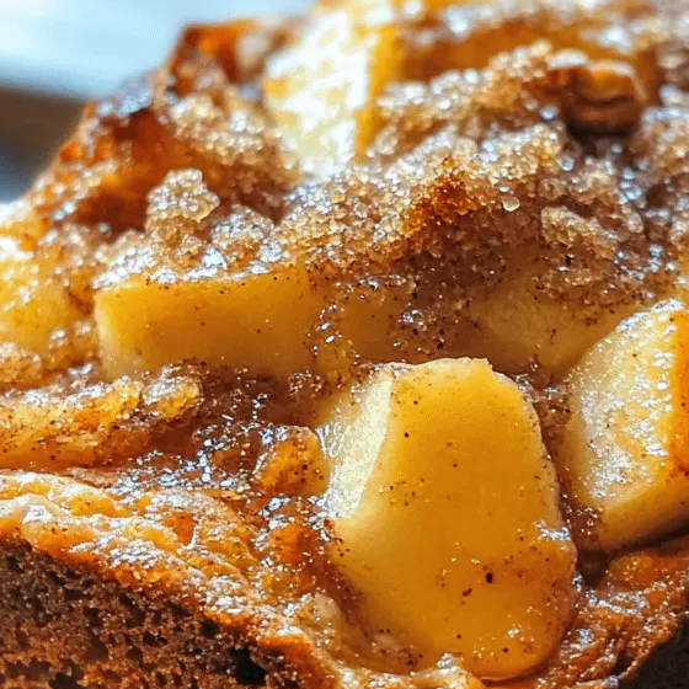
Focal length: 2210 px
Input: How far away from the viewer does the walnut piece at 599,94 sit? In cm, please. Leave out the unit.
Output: 22.2
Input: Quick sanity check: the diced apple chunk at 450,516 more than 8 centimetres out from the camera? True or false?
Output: True
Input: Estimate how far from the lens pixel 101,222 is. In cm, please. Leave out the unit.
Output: 21.4
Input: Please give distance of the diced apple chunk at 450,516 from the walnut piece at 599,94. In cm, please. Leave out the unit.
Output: 5.4
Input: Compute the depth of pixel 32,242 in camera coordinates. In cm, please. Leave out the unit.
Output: 21.3
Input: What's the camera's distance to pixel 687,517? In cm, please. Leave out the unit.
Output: 20.4
